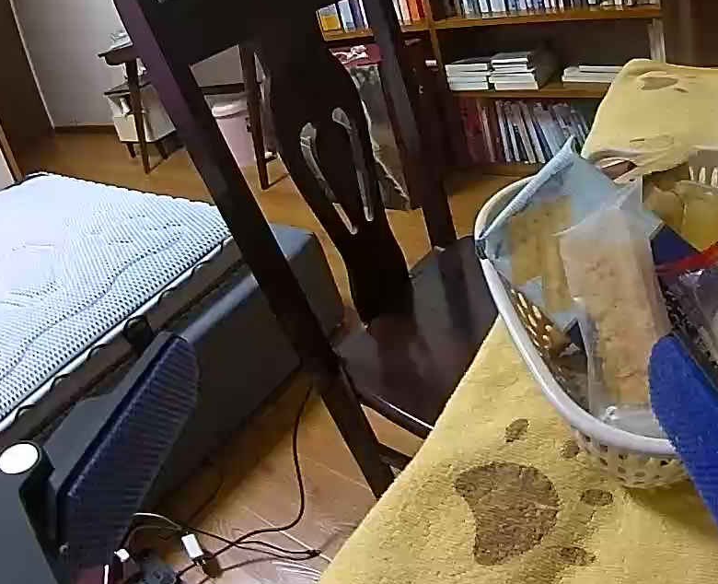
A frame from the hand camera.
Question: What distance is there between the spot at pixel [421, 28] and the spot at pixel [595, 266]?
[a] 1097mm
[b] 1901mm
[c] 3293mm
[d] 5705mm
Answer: b

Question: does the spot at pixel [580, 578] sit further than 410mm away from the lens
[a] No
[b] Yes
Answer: a

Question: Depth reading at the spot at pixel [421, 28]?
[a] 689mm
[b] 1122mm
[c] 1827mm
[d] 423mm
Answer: c

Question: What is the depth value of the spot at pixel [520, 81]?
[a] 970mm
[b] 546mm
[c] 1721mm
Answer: c

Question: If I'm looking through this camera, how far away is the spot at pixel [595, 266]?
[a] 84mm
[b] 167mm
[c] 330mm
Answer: b

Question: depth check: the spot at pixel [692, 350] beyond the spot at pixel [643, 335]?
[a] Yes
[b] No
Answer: b

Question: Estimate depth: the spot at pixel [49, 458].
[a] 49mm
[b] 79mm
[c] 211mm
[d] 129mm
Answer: b

